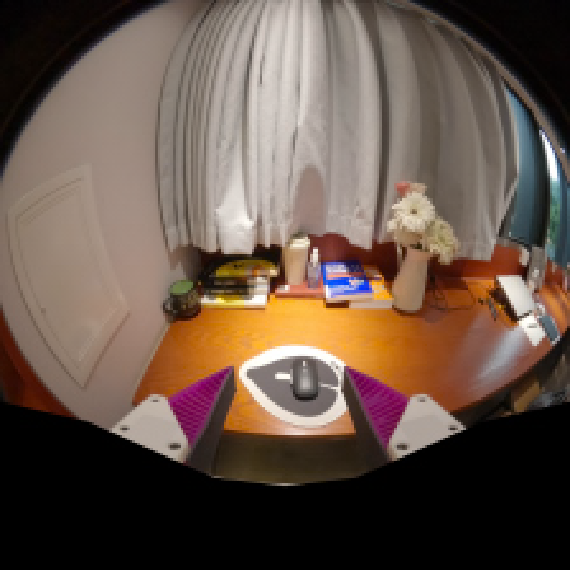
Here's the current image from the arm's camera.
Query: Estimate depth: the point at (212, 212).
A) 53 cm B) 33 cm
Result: A
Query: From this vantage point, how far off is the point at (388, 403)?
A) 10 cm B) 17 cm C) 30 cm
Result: A
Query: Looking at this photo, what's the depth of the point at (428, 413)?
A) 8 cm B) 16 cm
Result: A
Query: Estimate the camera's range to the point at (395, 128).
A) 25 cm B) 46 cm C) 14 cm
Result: B
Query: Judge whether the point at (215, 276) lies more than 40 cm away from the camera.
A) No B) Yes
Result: B
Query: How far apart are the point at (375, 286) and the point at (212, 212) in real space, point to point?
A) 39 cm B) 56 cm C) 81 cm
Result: B
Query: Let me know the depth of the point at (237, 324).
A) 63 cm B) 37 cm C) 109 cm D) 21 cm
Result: A
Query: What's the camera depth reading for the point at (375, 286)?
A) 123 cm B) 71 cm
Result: B
